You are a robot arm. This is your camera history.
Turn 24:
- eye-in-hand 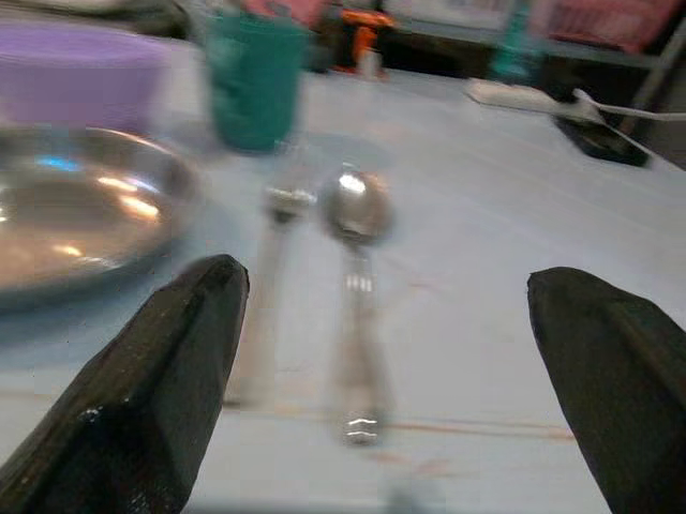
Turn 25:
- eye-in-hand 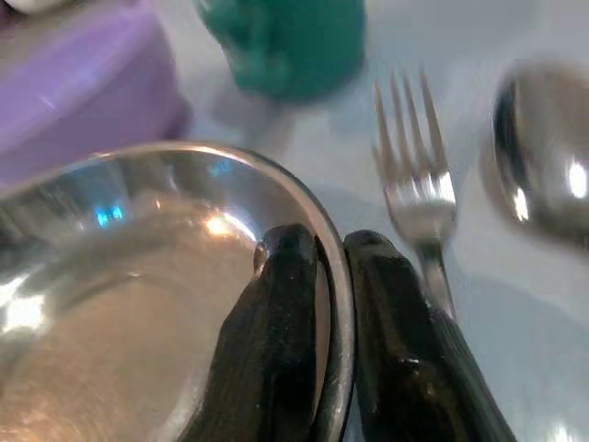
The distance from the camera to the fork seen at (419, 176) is 135 mm.
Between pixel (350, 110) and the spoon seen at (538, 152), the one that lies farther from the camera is pixel (350, 110).
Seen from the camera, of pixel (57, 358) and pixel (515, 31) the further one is pixel (515, 31).
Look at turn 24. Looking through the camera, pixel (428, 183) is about 366 mm away.
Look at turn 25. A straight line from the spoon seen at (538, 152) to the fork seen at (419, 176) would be 38 mm long.
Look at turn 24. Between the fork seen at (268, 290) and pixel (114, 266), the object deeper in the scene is the fork seen at (268, 290).
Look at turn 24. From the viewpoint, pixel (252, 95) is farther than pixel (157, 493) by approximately 243 mm.
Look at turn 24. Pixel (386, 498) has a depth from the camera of 141 mm.
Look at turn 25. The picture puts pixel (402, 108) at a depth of 162 mm.
